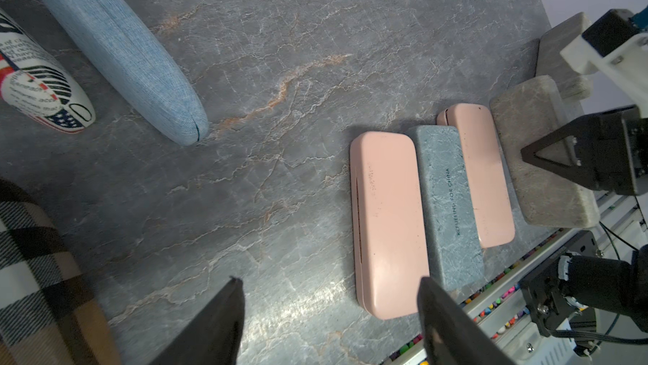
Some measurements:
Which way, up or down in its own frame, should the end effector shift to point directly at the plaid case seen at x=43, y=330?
Down.
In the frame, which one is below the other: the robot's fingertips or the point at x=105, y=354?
The point at x=105, y=354.
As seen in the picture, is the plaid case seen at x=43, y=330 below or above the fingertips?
Below.
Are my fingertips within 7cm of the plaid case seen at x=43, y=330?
No.
